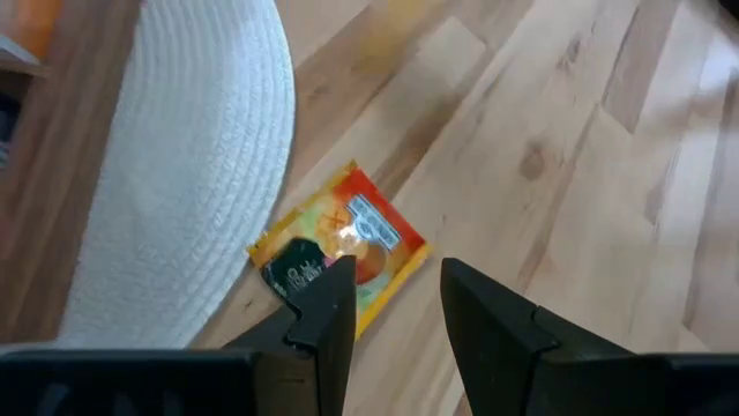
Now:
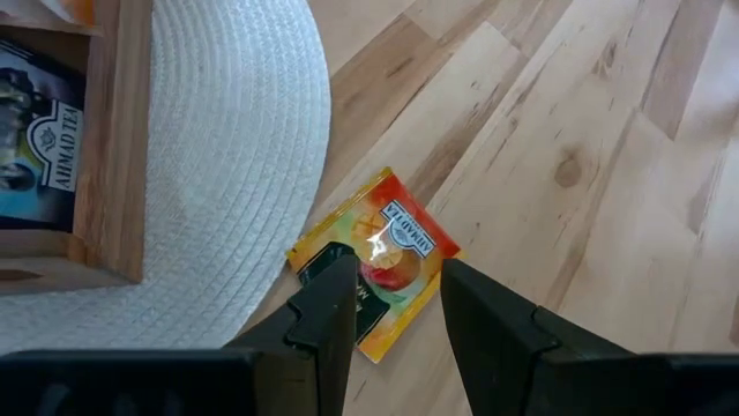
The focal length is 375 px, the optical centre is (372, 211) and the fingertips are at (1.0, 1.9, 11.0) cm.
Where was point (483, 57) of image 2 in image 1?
[449, 50]
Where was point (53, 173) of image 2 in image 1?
out of view
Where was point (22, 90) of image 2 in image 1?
out of view
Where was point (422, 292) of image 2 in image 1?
[387, 286]
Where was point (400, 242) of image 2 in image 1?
[365, 236]
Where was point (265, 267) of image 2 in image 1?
[226, 265]
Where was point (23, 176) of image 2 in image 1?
out of view
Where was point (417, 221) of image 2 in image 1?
[382, 215]
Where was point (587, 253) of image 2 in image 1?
[550, 244]
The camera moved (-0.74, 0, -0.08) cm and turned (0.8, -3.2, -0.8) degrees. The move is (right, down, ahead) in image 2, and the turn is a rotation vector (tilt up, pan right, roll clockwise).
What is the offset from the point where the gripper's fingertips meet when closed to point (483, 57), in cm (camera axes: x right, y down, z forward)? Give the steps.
Match in image 1: (449, 50)
Lens distortion: small
Without the rotation = (449, 50) rotated by (-0.8, 3.2, 0.8) degrees = (473, 55)
Disparity in x = 473 − 483 = -10 px
Pixels from centre = 473 − 372 = 101 px
Depth = (focal length × move right − pixels from centre × move ahead) / disparity = (375 × (-0.74) − 101 × (-0.08)) / (-10) = (-277.5 − (-8.08)) / (-10) = -269.42 / (-10) = 26.9 cm
Right of the camera = (x − centre x) × depth / focal length = (483 − 372) × 26.9 / 375 = 8.0 cm
Down from the camera = (y − centre y) × depth / focal length = (57 − 211) × 26.9 / 375 = -11.0 cm
Offset = (right, down, depth) − fingertips = (8.0, -11.0, 26.9) − (1.0, 1.9, 11.0) = (7.0, -12.9, 15.9) cm
Would the fingertips close on that exact spot? no
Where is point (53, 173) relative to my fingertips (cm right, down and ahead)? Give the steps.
Match in image 1: out of view, so can't triangulate
Depth ≈ 11.4 cm
Right of the camera = (x − centre x) × depth / focal length = (53 − 372) × 11.4 / 375 = -9.7 cm
Down from the camera = (y − centre y) × depth / focal length = (173 − 211) × 11.4 / 375 = -1.2 cm
Offset = (right, down, depth) − fingertips = (-9.7, -1.2, 11.4) − (1.0, 1.9, 11.0) = (-10.7, -3.1, 0.4) cm
Would the fingertips close on that exact spot? no
